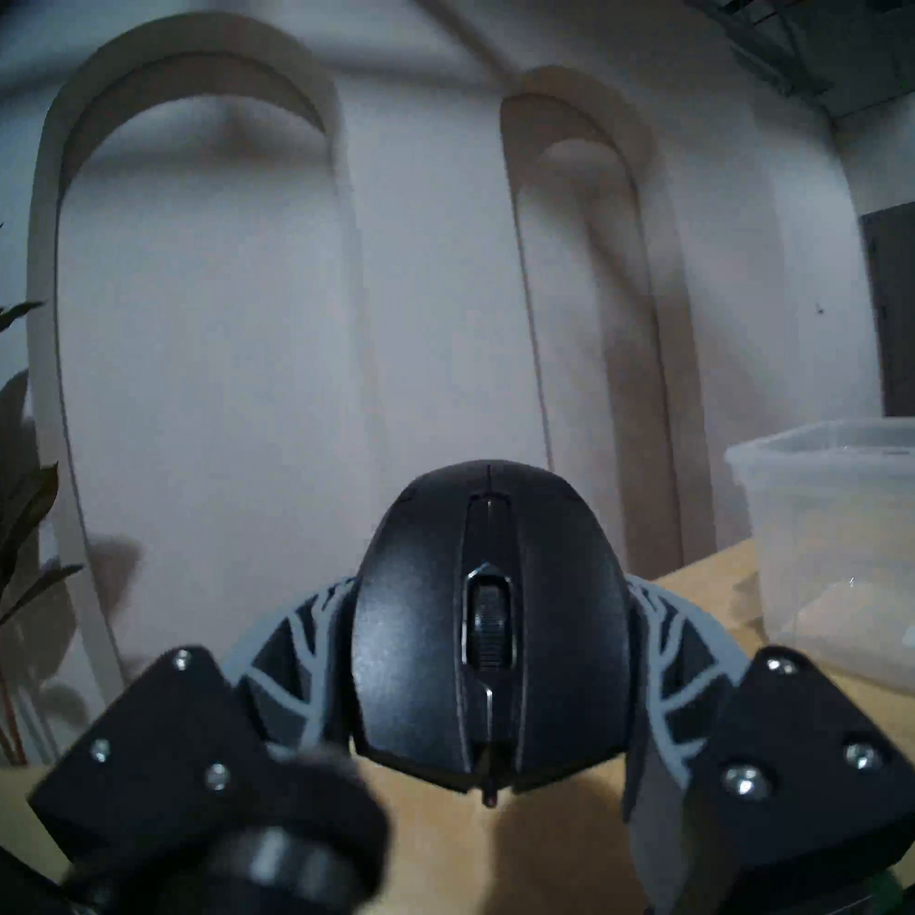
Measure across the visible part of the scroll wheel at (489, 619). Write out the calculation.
Actual span ≈ 1.8 cm
Edge pixels: (489, 579), (489, 669)
Span in pixels = 669 - 579 = 90 px
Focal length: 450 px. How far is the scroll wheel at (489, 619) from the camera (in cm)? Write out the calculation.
Depth = focal length * actual span / span in pixels = 450 * 1.8 / 90 = 9.0 cm
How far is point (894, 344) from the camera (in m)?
3.248
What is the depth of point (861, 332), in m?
3.216
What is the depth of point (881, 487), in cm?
23.0
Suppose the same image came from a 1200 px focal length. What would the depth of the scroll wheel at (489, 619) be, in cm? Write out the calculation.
Depth = focal length * actual span / span in pixels = 1200 * 1.8 / 90 = 24.0 cm
